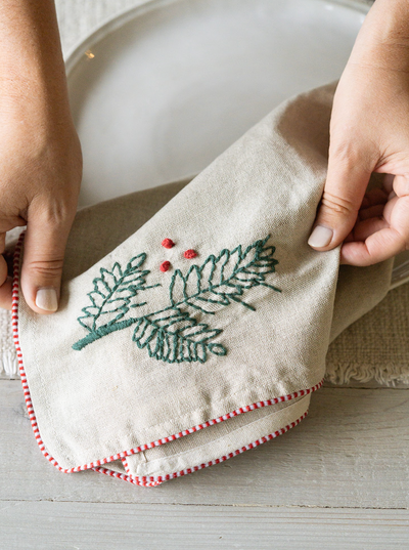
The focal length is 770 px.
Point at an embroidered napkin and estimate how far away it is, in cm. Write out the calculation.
Pixel: (194, 310)
Endpoints: (53, 464), (332, 83)
Apparent size = √((332 - 53)² + (464 - 83)²) = 472 px
Actual size ≈ 24.0 cm
Distance from the camera = focal length · actual size / apparent size = 770 · 24.0 / 472 = 39.2 cm
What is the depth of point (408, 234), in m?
0.400
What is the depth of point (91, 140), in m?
0.479
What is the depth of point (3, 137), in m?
0.383
